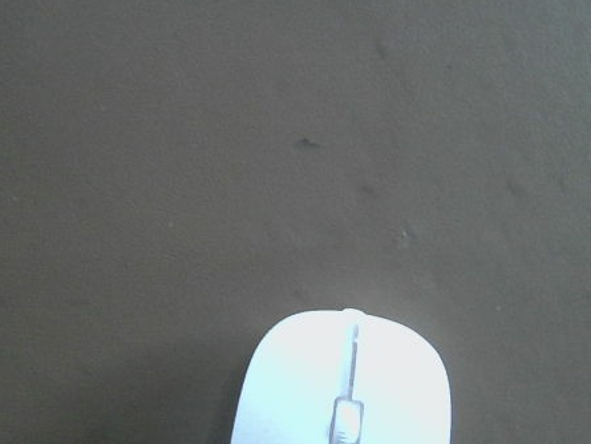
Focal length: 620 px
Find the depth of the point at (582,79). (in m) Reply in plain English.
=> Looking through the camera, the point at (582,79) is about 0.169 meters away.
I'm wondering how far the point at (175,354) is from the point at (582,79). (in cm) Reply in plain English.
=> The point at (582,79) and the point at (175,354) sit about 13.7 centimeters from each other.
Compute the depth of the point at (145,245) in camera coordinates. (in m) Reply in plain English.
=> From where the picture was taken, the point at (145,245) is about 0.173 meters away.
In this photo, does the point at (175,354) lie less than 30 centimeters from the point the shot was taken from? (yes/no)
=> yes
